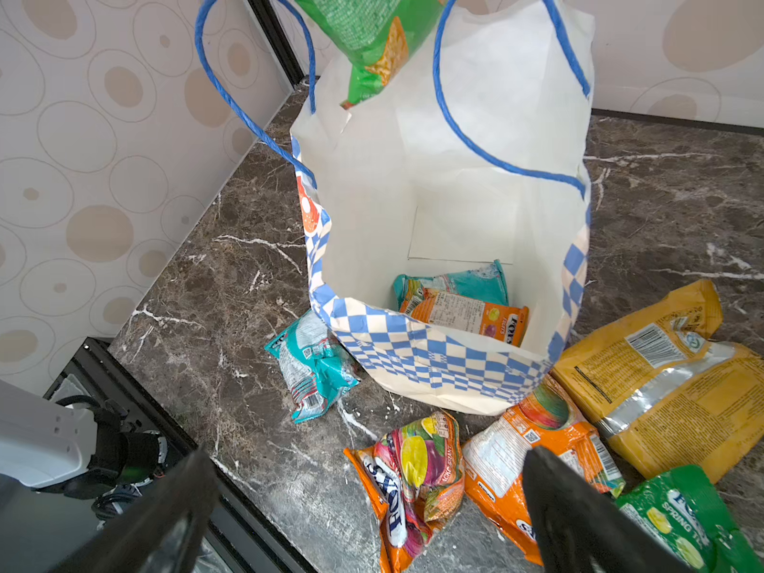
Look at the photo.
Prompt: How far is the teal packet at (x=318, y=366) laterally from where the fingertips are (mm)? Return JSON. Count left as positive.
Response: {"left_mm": 69}

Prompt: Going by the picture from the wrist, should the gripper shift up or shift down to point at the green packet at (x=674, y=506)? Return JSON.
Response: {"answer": "down"}

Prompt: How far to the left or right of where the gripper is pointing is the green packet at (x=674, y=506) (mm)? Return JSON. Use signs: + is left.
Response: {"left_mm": -258}

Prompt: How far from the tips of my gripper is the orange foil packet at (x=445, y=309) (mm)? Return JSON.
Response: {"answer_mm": 316}

